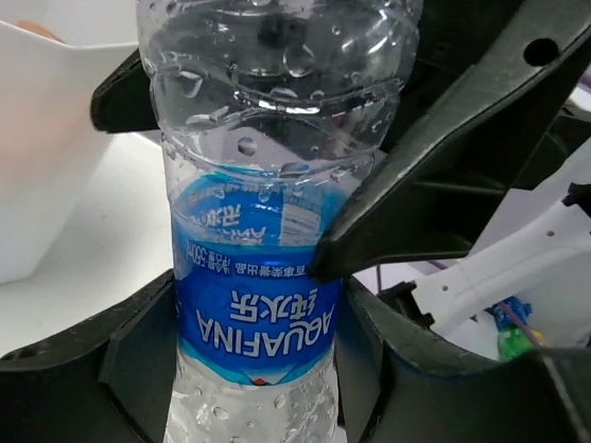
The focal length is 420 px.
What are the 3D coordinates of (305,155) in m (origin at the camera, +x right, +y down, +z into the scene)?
(0.002, -0.014, 0.091)

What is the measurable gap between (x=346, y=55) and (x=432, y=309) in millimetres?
442

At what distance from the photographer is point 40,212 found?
331mm

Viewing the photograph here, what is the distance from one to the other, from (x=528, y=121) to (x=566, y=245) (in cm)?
38.1

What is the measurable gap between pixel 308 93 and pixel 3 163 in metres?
0.26

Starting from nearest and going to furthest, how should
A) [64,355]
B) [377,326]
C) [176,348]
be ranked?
1. [64,355]
2. [377,326]
3. [176,348]

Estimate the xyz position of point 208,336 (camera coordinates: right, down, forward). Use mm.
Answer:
(-23, 31, 110)

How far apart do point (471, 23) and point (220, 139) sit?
0.328 feet

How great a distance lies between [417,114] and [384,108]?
72 millimetres

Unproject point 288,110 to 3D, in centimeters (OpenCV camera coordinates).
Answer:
(-0.2, -2.3, 8.7)

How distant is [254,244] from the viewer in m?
0.10

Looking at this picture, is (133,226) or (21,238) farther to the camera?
(133,226)

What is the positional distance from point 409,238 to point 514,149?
0.131 ft

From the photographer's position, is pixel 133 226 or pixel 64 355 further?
pixel 133 226

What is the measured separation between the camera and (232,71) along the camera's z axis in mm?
86

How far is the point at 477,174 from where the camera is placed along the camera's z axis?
0.420 ft

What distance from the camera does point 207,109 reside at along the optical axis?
90mm

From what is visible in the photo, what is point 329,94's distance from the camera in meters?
0.09

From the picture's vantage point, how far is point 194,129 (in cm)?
9.2

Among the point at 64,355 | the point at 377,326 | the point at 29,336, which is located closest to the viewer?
the point at 64,355

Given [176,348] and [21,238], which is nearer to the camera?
[176,348]

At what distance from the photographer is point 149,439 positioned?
101mm

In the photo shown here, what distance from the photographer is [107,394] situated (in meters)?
0.08
